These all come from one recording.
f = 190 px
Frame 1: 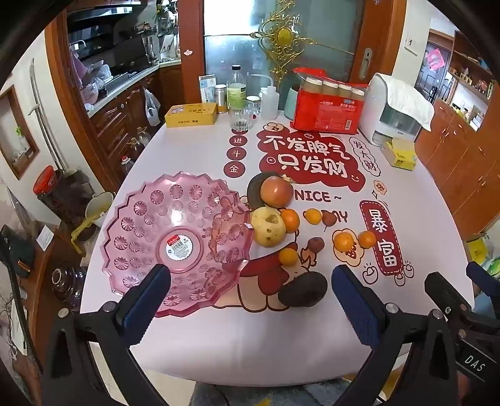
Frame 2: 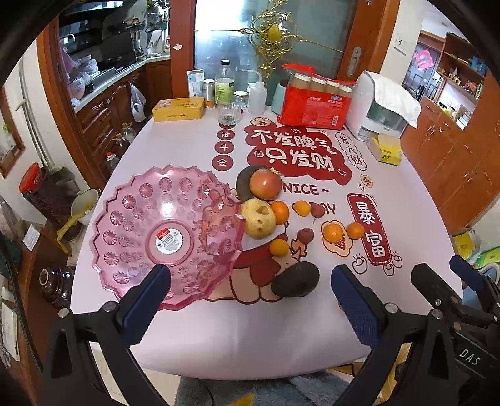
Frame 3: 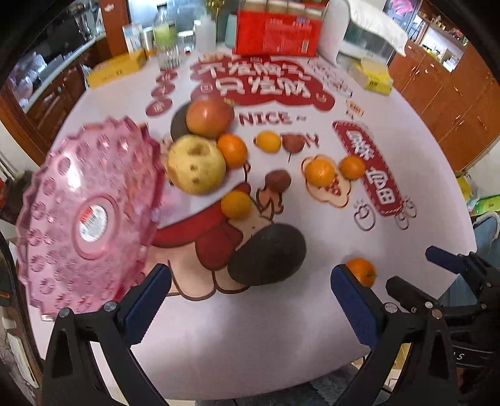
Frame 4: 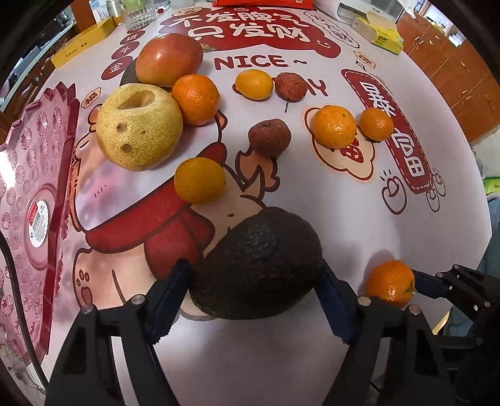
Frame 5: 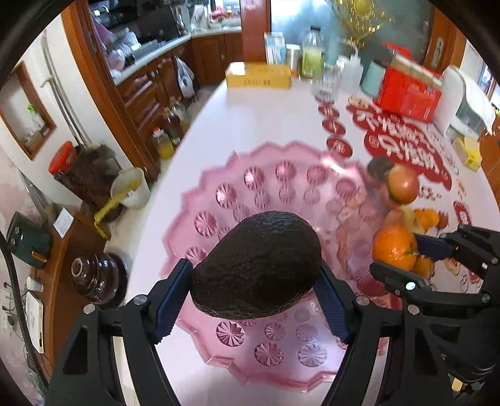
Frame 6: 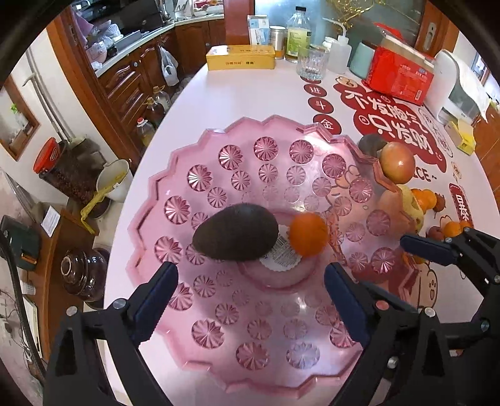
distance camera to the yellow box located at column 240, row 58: 0.383 metres
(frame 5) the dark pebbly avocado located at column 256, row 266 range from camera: 0.084 metres
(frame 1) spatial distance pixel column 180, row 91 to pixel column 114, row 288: 2.250 metres
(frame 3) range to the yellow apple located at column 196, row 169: 0.192 metres
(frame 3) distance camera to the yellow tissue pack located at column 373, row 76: 0.392 metres
